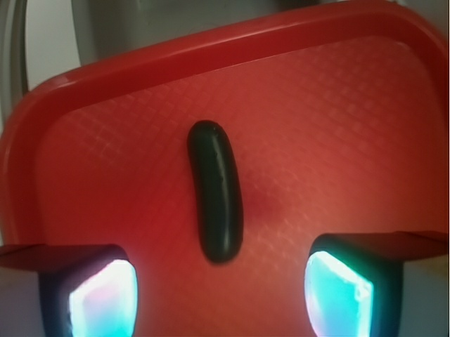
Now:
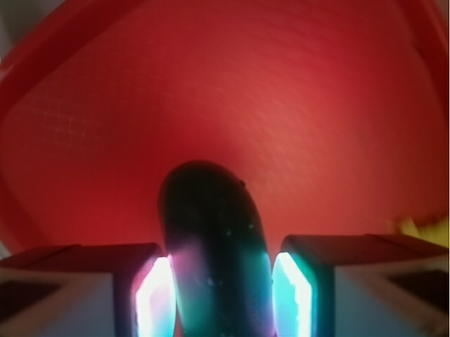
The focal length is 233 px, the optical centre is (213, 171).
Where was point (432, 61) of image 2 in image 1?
out of view
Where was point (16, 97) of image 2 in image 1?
[67, 107]
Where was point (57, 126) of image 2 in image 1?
[92, 146]
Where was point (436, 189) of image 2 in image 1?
out of view
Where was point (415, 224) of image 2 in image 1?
out of view
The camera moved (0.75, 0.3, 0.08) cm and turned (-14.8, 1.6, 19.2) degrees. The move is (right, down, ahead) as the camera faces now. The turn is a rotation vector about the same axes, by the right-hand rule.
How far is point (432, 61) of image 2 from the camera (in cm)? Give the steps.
In image 1: out of view, so can't triangulate
Depth by eye ≈ 12.6 cm
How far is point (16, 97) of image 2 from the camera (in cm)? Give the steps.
In image 1: (67, 107)
Lens distortion: too large to triangulate
Depth by eye ≈ 13.0 cm
